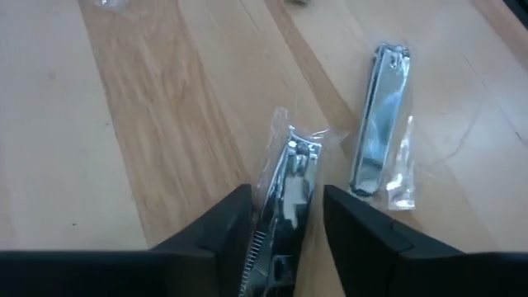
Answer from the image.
Q1. Distance of the wrapped silver nail clipper at (x=289, y=186) from the gripper fingertips (metres)? A rough figure will do. Digits only.
A1. 0.02

